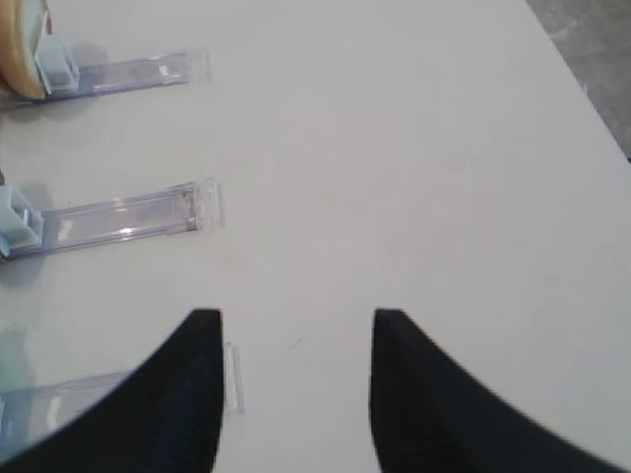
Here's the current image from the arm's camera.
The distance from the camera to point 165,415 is 78 millimeters.
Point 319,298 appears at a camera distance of 347 millimeters.
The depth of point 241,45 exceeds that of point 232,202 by 97 millimeters.
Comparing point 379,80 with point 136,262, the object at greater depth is point 379,80.
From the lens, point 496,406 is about 84 millimeters away.
